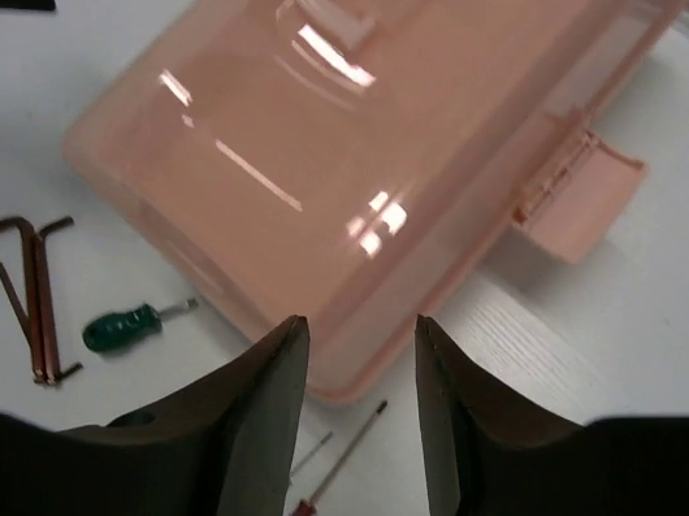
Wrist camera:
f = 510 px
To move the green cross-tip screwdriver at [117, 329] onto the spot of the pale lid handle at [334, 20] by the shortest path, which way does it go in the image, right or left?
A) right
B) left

A)

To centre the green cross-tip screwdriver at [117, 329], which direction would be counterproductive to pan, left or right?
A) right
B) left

A)

